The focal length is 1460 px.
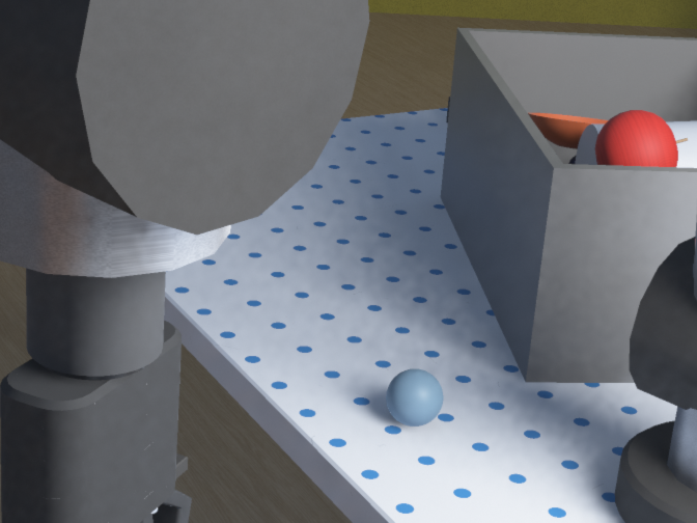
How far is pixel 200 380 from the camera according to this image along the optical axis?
2.389 m

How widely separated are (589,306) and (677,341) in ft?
0.676

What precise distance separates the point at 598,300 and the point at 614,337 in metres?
0.034

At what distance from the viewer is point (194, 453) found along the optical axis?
2.179 meters

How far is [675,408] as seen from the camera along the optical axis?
3.498ft

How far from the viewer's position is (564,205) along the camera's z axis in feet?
3.389

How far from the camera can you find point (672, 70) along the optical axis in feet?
4.581

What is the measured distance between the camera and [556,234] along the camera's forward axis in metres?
1.041

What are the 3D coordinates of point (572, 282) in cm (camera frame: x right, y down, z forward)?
(16.2, 1.5, 105.8)

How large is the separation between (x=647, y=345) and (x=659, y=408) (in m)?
0.202

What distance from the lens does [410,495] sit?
0.935 m

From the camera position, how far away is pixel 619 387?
3.577ft

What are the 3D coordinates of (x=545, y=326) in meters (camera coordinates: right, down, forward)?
(0.144, 0.048, 1.070)

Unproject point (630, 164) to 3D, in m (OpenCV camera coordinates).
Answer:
(0.212, -0.073, 1.096)

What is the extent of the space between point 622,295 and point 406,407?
19.2 cm

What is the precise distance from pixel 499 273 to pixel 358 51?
0.761m

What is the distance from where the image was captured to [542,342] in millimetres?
1076

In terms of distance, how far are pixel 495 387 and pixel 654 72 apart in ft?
1.506
